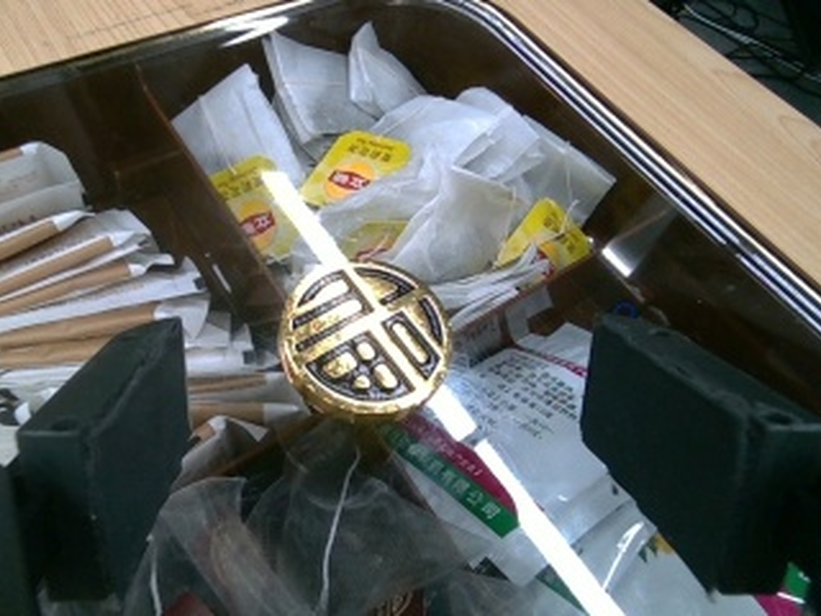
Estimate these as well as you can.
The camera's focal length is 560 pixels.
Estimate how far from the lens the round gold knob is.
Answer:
Approximately 104 mm
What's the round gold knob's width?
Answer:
Approximately 32 mm
